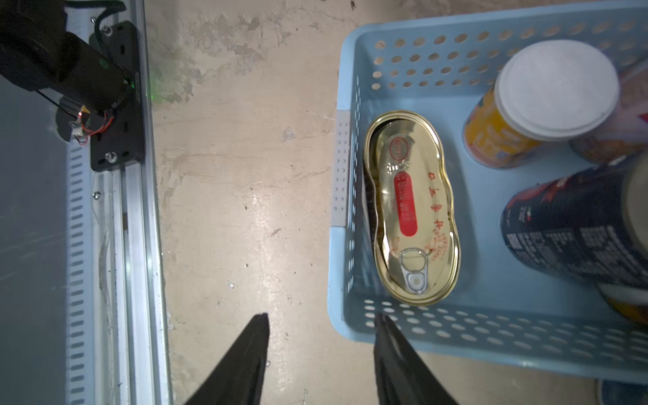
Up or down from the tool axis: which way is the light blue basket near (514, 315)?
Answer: down
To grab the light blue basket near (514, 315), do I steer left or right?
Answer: right
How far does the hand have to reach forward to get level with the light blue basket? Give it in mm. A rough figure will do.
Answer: 75 mm
